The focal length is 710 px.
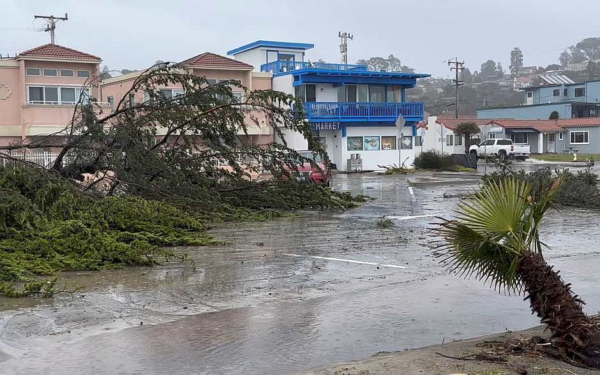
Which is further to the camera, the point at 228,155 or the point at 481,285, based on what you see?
the point at 228,155

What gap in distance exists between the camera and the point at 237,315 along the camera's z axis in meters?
8.04

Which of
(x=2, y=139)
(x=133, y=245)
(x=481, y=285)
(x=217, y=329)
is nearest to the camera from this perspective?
(x=217, y=329)

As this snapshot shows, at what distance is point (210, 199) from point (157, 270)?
573 cm

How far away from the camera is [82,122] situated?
16203 mm

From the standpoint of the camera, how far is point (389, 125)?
4741cm

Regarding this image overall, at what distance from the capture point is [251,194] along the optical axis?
17.7 meters

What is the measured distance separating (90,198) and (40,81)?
26571 millimetres

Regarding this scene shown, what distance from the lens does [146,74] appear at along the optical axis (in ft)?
58.6

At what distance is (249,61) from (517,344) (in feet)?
166

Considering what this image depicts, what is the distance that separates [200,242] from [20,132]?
2629cm

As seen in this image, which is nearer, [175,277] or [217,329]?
[217,329]

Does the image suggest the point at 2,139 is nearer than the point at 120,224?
No

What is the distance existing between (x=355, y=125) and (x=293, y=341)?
129 feet

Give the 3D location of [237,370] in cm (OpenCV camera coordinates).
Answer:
(-55, 160, 615)

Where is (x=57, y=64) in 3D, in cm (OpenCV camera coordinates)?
(-1303, -659, 3788)

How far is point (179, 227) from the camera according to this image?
13.8 metres

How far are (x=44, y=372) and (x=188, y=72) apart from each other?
40.7ft

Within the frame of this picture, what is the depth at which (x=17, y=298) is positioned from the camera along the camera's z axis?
8.83 metres

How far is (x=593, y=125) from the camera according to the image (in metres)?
71.5

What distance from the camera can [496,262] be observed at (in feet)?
20.4

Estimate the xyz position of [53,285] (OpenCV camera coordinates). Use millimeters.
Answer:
(-3188, 1269, 9148)

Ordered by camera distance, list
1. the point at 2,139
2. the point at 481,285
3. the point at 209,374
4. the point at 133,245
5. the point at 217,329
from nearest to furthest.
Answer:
the point at 209,374 → the point at 217,329 → the point at 481,285 → the point at 133,245 → the point at 2,139
